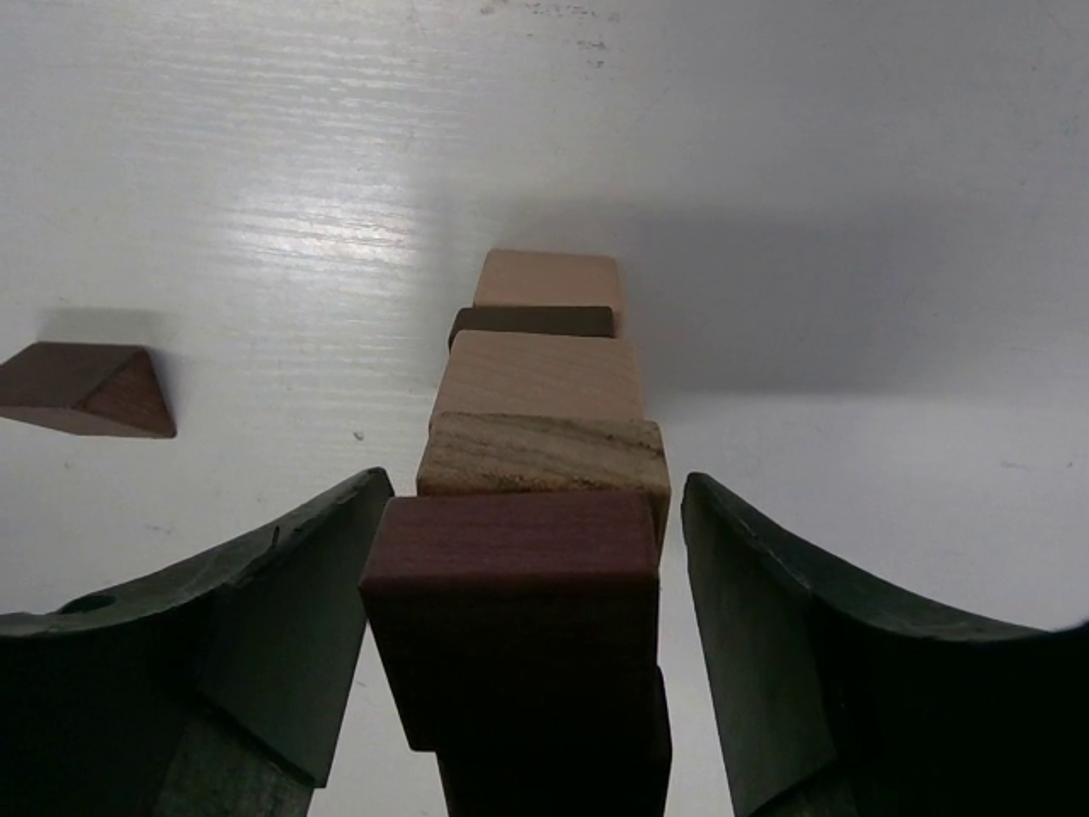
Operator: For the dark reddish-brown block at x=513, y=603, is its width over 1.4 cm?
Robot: yes
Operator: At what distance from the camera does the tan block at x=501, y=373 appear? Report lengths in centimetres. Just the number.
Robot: 10.1
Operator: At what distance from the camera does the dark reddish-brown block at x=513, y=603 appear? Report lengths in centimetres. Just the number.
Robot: 6.7
